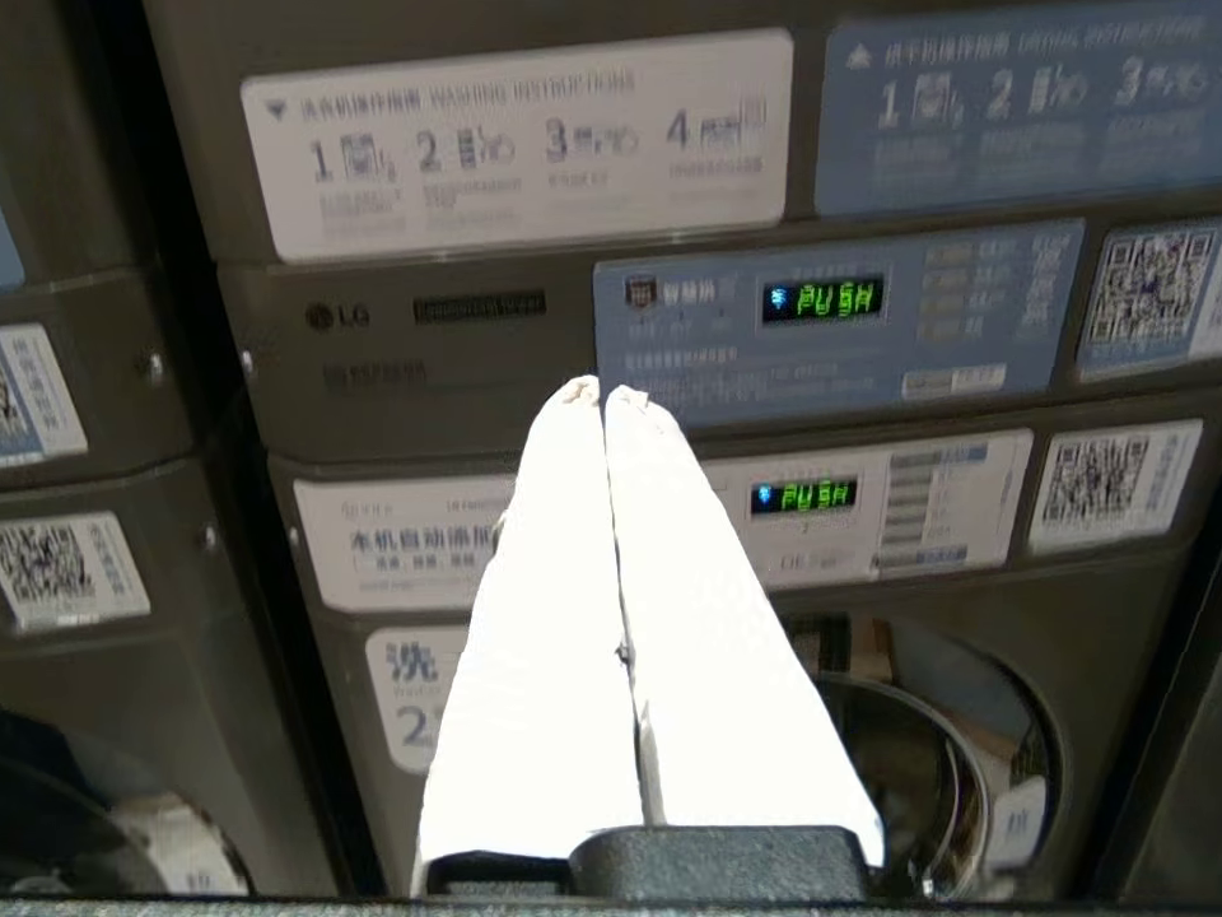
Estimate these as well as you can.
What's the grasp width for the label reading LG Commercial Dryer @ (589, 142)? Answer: Probably around 9.5 centimetres.
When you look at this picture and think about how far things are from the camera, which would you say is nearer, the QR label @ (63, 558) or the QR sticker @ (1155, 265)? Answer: It looks like the QR sticker is nearer.
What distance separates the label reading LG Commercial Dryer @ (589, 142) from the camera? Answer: Somewhere near 44.1 centimetres.
